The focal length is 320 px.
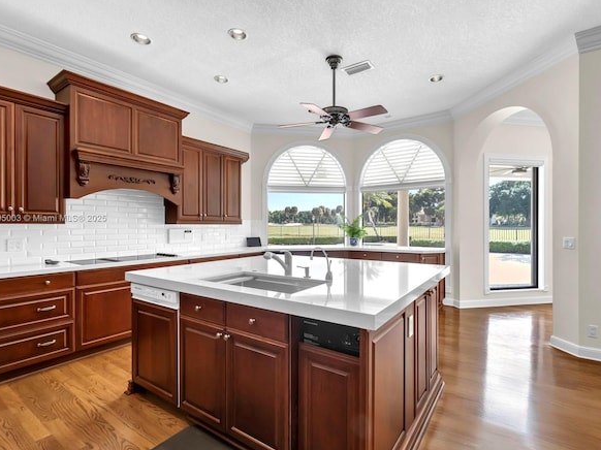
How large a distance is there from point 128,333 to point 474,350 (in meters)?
3.62

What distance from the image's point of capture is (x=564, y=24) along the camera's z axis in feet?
9.27

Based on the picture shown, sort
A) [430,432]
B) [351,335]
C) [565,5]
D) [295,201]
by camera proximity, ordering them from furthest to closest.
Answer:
1. [295,201]
2. [565,5]
3. [430,432]
4. [351,335]

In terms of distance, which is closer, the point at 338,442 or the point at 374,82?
the point at 338,442

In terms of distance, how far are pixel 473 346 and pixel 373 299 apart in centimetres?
260

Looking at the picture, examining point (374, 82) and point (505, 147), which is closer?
point (374, 82)

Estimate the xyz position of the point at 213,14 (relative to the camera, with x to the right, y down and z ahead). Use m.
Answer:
(-0.74, -1.80, 2.74)

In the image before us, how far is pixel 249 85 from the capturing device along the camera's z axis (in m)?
4.19

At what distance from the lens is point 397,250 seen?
16.9 ft

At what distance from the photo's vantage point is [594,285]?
307 cm

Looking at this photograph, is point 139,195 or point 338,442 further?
point 139,195

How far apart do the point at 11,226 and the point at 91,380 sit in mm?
1624

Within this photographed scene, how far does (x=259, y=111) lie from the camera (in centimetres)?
521

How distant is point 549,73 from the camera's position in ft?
11.2

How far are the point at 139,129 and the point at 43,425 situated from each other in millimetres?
2812

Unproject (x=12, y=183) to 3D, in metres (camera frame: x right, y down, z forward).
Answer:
(-2.47, -0.36, 2.81)

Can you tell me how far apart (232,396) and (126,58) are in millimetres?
3561

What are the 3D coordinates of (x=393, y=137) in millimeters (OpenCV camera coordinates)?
(1679, -1568, 5749)

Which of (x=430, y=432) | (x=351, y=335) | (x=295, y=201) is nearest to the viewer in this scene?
(x=351, y=335)

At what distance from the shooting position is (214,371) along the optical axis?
6.31 ft

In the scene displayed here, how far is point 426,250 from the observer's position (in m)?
5.00

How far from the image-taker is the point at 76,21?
2810 mm

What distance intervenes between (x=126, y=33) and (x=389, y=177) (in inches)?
176
